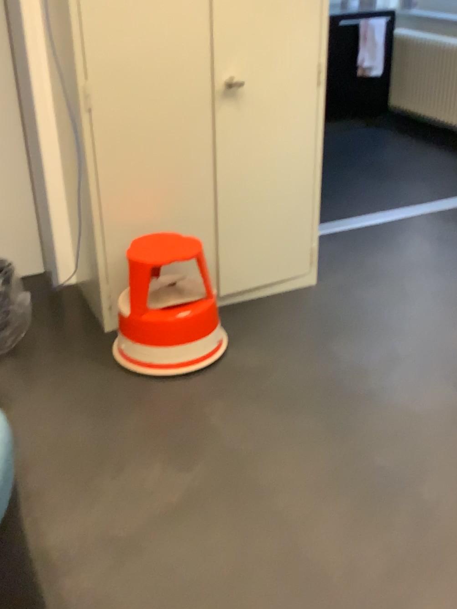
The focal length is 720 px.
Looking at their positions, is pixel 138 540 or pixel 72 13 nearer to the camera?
pixel 138 540

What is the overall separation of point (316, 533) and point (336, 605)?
23 centimetres

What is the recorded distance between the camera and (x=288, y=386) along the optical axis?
8.46ft

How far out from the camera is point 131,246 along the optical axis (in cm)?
259

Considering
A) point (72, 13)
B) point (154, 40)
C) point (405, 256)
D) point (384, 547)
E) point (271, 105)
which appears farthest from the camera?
point (405, 256)

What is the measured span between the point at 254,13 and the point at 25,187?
1.33 meters

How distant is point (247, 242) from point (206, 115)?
58 cm

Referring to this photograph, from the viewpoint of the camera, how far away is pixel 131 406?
8.20 feet

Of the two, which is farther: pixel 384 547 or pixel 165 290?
pixel 165 290

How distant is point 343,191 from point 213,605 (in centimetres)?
303

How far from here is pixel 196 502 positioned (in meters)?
2.07

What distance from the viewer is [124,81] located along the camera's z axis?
2.55 metres

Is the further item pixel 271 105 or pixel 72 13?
pixel 271 105

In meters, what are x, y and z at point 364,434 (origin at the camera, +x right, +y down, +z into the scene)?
(0.44, 0.42, 2.33)

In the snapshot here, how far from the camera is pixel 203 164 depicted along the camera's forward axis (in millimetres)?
2829

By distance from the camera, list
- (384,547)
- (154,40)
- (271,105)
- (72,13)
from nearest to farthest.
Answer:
(384,547), (72,13), (154,40), (271,105)

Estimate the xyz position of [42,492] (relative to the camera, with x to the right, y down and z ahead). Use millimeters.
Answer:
(-539, 544, 2113)

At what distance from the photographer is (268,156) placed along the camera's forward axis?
2.92 m

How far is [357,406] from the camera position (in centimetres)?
246

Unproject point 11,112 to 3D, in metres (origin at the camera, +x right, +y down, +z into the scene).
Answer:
(-0.94, -0.83, 3.10)

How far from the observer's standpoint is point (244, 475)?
7.12 feet

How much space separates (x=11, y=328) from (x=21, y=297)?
0.32 meters

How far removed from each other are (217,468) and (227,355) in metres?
0.64
